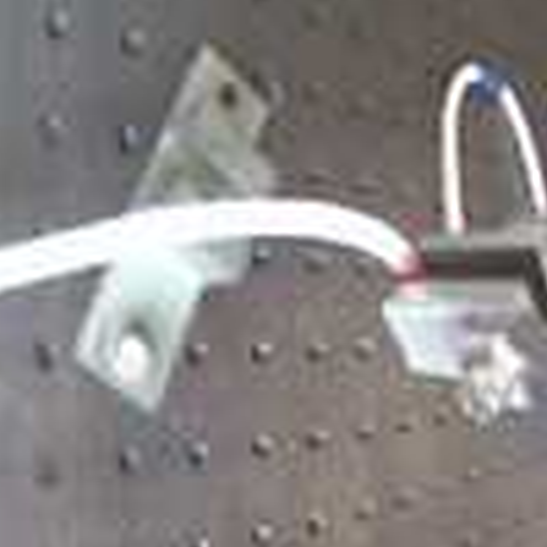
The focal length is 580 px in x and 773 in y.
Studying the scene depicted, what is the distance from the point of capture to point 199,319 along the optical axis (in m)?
0.19

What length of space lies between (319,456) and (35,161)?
0.13 metres

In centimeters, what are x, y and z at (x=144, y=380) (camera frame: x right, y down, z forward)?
(-3.9, 2.4, 17.3)

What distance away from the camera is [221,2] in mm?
198

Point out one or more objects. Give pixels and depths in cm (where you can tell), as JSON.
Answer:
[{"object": "blue band", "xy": [495, 84]}, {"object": "smaller bracket", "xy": [473, 363]}, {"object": "metal clip fixture", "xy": [216, 161], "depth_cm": 16.3}, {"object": "cable", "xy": [221, 227]}]

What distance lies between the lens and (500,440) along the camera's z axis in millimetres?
285

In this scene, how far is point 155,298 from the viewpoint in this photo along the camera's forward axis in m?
0.18

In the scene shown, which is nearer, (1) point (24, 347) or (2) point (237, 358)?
(1) point (24, 347)

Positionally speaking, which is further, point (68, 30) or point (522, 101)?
point (522, 101)

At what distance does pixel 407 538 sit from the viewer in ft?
0.79

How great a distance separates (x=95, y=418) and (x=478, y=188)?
0.20 m

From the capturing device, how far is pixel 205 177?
0.605 ft

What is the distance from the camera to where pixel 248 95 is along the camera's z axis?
7.78 inches

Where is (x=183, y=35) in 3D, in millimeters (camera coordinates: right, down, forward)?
(-30, -60, 189)

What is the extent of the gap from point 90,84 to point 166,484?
0.10 m

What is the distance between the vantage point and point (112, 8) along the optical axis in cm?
17.4

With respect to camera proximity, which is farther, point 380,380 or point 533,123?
point 533,123

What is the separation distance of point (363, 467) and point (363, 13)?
0.468 feet
